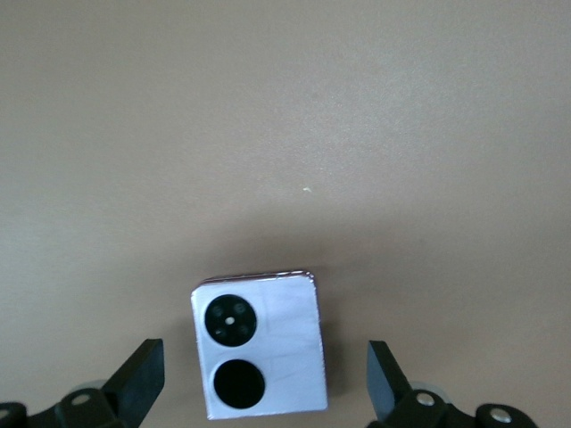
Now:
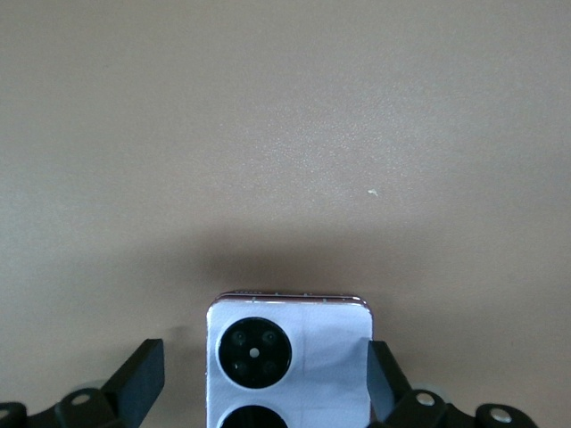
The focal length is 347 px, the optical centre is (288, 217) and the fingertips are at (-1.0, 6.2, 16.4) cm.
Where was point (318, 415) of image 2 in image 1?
[284, 361]
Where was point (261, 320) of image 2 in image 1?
[231, 296]
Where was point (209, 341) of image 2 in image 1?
[196, 316]
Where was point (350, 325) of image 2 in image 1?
[298, 292]
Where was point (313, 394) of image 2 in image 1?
[277, 346]
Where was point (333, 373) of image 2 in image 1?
[290, 329]
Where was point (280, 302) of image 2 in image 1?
[244, 281]
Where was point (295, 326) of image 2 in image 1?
[257, 297]
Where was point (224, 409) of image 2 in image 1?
[214, 365]
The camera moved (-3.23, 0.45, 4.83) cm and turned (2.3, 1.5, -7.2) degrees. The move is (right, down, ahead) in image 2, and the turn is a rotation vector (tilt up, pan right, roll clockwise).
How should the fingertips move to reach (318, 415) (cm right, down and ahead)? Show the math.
In image 1: (284, 361)
Lens distortion: small
With the camera's turn undone = (284, 361) rotated by (-2.3, -1.5, 7.2) degrees = (256, 376)
Disparity in x = 256 - 318 = -62 px
Pixels from centre = 256 - 288 = -32 px
Depth = (focal length · move right - pixels from centre · move ahead) / disparity = (347 · (-3.23) - (-32) · 4.83) / (-62) = (-1120.81 - (-154.56)) / (-62) = -966.25 / (-62) = 15.6 cm
Right of the camera = (x - centre x) · depth / focal length = (318 - 288) · 15.6 / 347 = 1.3 cm
Down from the camera = (y - centre y) · depth / focal length = (415 - 217) · 15.6 / 347 = 8.9 cm
Offset = (right, down, depth) - fingertips = (1.3, 8.9, 15.6) - (-1.0, 6.2, 16.4) = (2.3, 2.7, -0.8) cm
Between the fingers? no
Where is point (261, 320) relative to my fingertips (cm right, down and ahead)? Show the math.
In image 1: (231, 296)
Lens distortion: small
With the camera's turn undone = (231, 296) rotated by (-2.3, -1.5, 7.2) degrees = (211, 303)
Disparity in x = 211 - 261 = -50 px
Pixels from centre = 211 - 288 = -77 px
Depth = (focal length · move right - pixels from centre · move ahead) / disparity = (347 · (-3.23) - (-77) · 4.83) / (-50) = (-1120.81 - (-371.91)) / (-50) = -748.9 / (-50) = 15.0 cm
Right of the camera = (x - centre x) · depth / focal length = (261 - 288) · 15.0 / 347 = -1.2 cm
Down from the camera = (y - centre y) · depth / focal length = (320 - 217) · 15.0 / 347 = 4.5 cm
Offset = (right, down, depth) - fingertips = (-1.2, 4.5, 15.0) - (-1.0, 6.2, 16.4) = (-0.2, -1.7, -1.4) cm
Between the fingers? no
